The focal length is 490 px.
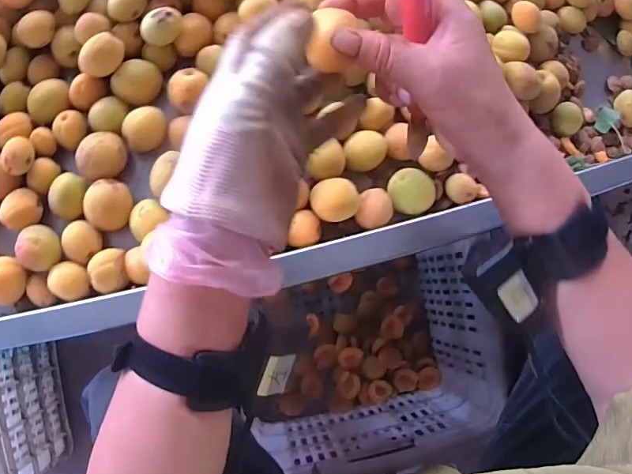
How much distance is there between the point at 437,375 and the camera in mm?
809

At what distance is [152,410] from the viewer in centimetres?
23.7

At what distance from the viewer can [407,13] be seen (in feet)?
0.813

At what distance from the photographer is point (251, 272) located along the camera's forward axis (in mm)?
242

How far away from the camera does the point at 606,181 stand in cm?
46.1

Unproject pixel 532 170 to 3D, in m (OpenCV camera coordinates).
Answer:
(0.126, -0.037, 0.260)

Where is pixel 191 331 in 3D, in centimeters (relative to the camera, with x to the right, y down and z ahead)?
(-6.2, 4.8, 23.7)

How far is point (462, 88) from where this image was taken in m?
0.243

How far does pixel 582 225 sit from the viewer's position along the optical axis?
26.0 centimetres

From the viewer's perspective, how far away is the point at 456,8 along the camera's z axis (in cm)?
24.8

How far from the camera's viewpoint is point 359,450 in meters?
0.611

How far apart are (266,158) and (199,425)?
149 millimetres

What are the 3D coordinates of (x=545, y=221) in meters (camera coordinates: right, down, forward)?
(0.139, -0.008, 0.270)

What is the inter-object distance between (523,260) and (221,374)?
19.2cm
